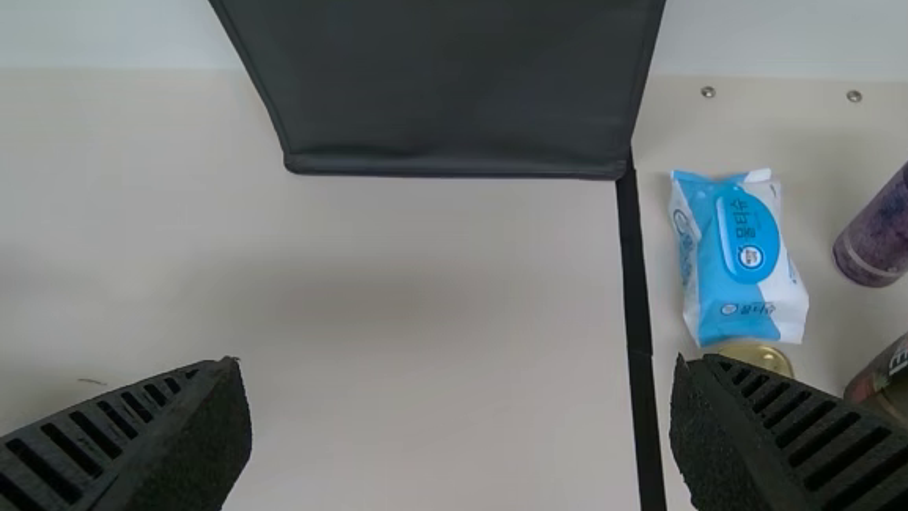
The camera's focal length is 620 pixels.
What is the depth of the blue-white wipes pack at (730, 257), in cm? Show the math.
Actual size ≈ 7.7 cm
Edge pixels: (680, 265), (786, 249)
Size in the image = √((786 - 680)² + (265 - 249)²) = 107 px
Depth = focal length × actual size / size in the image = 620 × 7.7 / 107 = 44.6 cm
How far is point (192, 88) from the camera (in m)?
0.582
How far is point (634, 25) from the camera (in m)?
0.411
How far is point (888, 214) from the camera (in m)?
0.442
